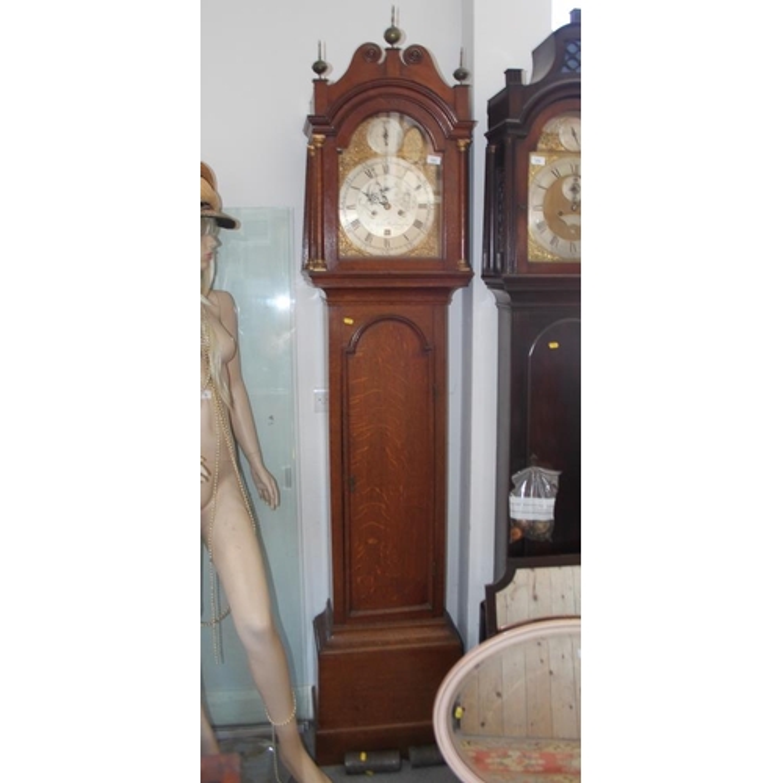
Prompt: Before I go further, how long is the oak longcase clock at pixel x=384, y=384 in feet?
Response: ~7.0 ft

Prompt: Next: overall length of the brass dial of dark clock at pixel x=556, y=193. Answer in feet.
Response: ~1.4 ft

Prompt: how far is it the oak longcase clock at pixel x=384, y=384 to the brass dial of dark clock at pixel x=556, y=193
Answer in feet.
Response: ~2.5 ft

